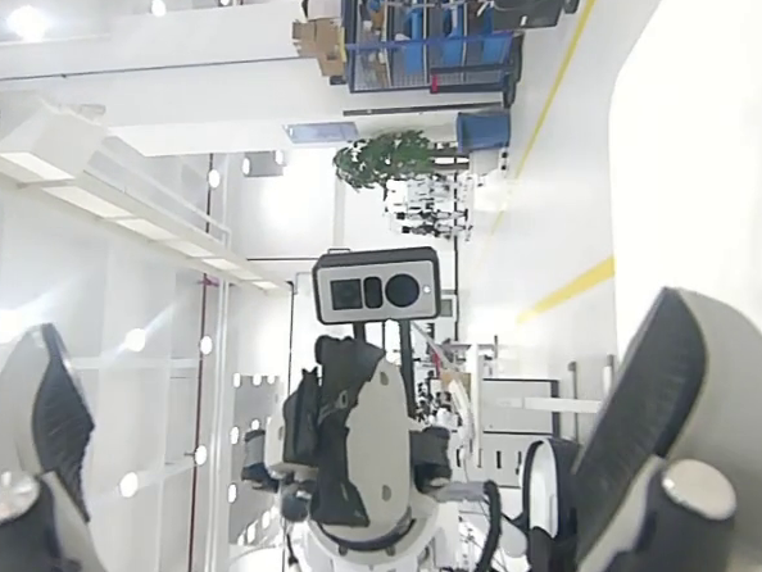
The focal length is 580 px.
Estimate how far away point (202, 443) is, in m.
7.680
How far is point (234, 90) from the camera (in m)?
5.656
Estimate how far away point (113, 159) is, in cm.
633.1
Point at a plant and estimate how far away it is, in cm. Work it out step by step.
Location: (366, 163)
Opposite edges: (336, 172), (431, 146)
Size in pixels = √((431 − 336)² + (172 − 146)²) = 98 px
Real size ≈ 105.9 cm
Depth = focal length × real size / size in pixels = 580 × 105.9 / 98 = 626.8 cm
